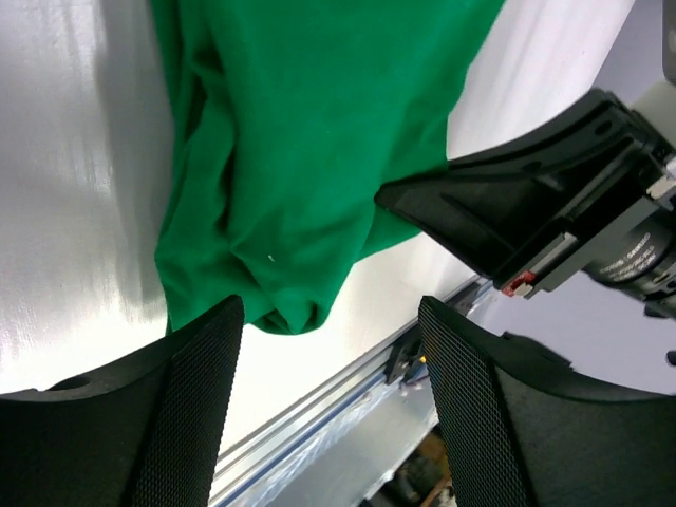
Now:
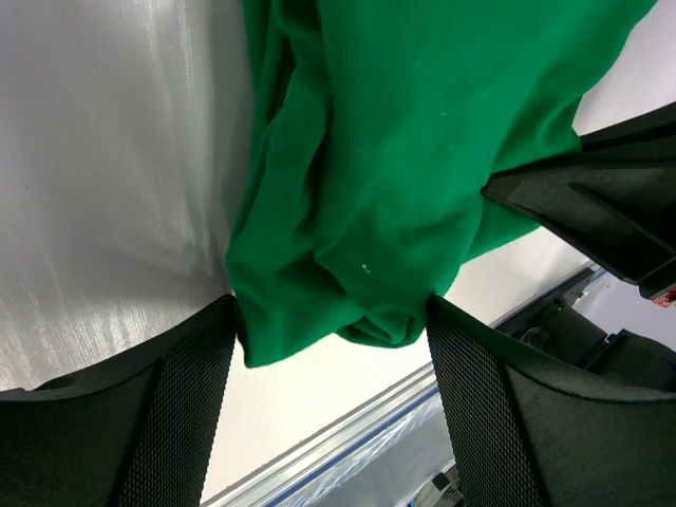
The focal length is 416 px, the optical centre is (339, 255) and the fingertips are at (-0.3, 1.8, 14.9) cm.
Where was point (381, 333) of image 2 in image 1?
[286, 323]
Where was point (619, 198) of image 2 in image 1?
[475, 207]
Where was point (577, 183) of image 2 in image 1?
[446, 194]
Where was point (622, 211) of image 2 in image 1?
[478, 217]
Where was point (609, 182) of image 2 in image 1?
[468, 193]
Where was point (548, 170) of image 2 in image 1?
[426, 182]
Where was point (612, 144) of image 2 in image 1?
[468, 165]
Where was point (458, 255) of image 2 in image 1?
[353, 252]
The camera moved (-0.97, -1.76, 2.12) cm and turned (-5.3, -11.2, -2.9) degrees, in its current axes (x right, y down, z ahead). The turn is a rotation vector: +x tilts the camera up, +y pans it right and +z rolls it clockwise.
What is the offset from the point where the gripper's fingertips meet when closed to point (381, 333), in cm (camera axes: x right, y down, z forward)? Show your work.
In image 1: (286, 323)
Lens distortion: small
Without the rotation = (286, 323) rotated by (5.3, 11.2, 2.9) degrees = (365, 283)
Disparity in y = 283 - 333 = -50 px
Pixels from centre = 283 - 255 = 28 px
Depth = (focal length * move down - pixels from centre * move ahead) / disparity = (416 * (-1.76) - 28 * 2.12) / (-50) = (-732.16 - 59.36) / (-50) = -791.52 / (-50) = 15.8 cm
Right of the camera = (x - centre x) * depth / focal length = (381 - 339) * 15.8 / 416 = 1.6 cm
Down from the camera = (y - centre y) * depth / focal length = (333 - 255) * 15.8 / 416 = 3.0 cm
Offset = (right, down, depth) - fingertips = (1.6, 3.0, 15.8) - (-0.3, 1.8, 14.9) = (1.9, 1.2, 0.9) cm
If I closed now, would that point be between the fingertips? maybe
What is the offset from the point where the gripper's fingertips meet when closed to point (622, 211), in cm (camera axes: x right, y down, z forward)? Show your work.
In image 1: (478, 217)
Lens distortion: too large to triangulate
Depth ≈ 17.4 cm
Right of the camera ≈ 12.0 cm
Down from the camera ≈ -1.9 cm
Offset = (right, down, depth) - fingertips = (12.0, -1.9, 17.4) - (-0.3, 1.8, 14.9) = (12.3, -3.7, 2.5) cm
If I closed now, would that point be between the fingertips? no
